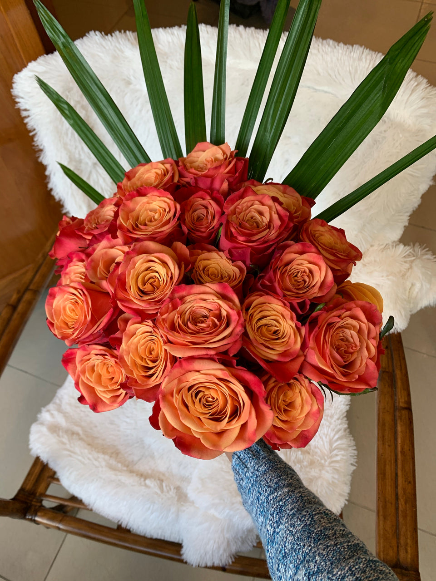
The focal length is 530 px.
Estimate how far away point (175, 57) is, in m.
0.599
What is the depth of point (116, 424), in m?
0.644
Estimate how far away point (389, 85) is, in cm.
39.0
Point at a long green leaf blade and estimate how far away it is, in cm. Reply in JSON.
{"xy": [85, 132], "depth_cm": 49.8}
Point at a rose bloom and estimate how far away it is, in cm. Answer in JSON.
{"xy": [210, 408], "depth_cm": 33.3}
